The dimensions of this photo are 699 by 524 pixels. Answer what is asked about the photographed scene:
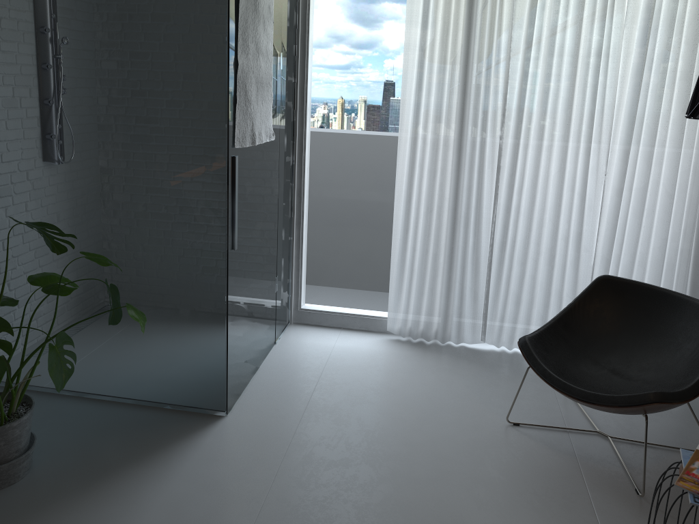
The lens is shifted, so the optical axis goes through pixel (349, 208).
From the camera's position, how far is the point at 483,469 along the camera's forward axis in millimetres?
2629

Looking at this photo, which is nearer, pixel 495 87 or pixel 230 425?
pixel 230 425

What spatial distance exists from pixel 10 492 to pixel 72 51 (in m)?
1.85

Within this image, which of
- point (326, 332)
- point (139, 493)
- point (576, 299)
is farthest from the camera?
point (326, 332)

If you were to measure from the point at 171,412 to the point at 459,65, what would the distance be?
2.47m

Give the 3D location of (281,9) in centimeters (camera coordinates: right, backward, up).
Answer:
(-38, -334, 110)

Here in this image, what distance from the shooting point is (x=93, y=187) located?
9.28 feet

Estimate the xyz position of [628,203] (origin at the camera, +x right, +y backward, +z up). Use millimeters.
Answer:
(1627, -3517, 27)

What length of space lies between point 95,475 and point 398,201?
7.15 feet

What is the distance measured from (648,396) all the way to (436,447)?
0.94 meters

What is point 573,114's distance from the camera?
3.52m

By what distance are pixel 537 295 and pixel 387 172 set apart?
121 cm

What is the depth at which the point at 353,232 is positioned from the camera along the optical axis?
397cm

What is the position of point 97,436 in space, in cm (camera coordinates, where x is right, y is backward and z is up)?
(-114, -274, -104)

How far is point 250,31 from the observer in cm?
283

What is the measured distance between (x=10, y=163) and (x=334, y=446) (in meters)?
2.02

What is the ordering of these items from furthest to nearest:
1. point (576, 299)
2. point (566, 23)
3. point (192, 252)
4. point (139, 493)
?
1. point (566, 23)
2. point (576, 299)
3. point (192, 252)
4. point (139, 493)

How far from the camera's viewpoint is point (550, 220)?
3.64 m

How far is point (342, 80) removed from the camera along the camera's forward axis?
12.4ft

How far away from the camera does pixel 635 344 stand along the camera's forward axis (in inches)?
118

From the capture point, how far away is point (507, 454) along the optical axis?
108 inches

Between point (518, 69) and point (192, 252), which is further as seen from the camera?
point (518, 69)
